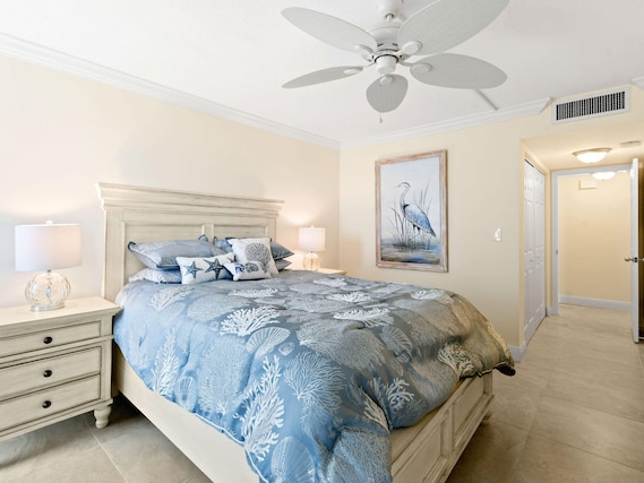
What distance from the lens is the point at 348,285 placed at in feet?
8.21

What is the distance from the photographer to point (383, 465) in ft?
3.48

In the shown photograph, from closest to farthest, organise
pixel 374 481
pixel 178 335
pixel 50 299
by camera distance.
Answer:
pixel 374 481 < pixel 178 335 < pixel 50 299

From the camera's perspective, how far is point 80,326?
202cm

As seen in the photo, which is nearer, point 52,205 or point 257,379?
point 257,379

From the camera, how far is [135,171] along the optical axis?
8.89ft

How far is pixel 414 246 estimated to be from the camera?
4.01 m

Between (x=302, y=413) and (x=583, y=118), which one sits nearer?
(x=302, y=413)

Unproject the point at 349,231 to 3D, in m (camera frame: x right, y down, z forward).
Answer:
(0.37, -0.14, 4.64)

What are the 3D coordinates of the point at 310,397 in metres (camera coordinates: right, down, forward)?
(-0.04, 0.51, 1.09)

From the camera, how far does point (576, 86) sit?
9.26ft

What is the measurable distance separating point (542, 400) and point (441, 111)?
266cm

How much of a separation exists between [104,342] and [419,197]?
3.33m

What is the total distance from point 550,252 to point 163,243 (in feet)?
17.3

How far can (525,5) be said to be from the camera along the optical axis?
181 cm

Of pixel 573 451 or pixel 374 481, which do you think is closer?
pixel 374 481

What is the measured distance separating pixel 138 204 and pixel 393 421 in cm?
245

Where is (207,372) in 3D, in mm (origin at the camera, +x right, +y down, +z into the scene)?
(-505, 577, 1463)

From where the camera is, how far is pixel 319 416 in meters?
1.06

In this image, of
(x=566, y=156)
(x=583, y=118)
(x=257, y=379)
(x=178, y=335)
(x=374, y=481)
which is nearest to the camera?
(x=374, y=481)

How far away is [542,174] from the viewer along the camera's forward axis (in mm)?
4626

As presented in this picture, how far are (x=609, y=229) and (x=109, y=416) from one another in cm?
702

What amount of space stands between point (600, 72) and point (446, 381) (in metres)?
2.64
